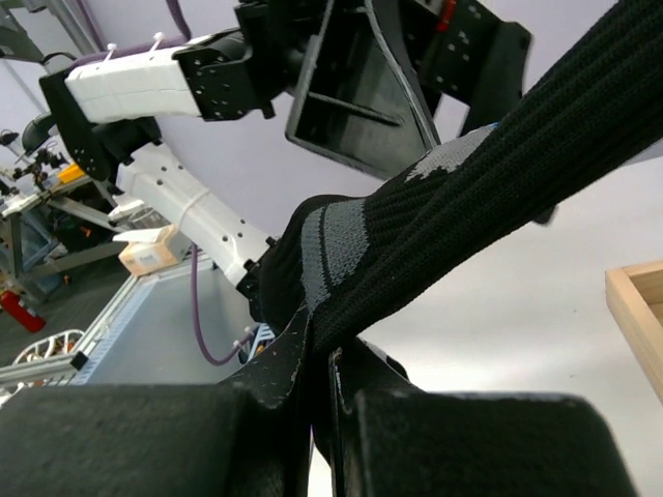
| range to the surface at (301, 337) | 10.5 cm |
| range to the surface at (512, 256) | 55.7 cm |
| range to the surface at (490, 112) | 24.0 cm |
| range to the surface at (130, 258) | 94.7 cm |
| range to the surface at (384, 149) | 16.9 cm |
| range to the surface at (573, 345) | 41.8 cm |
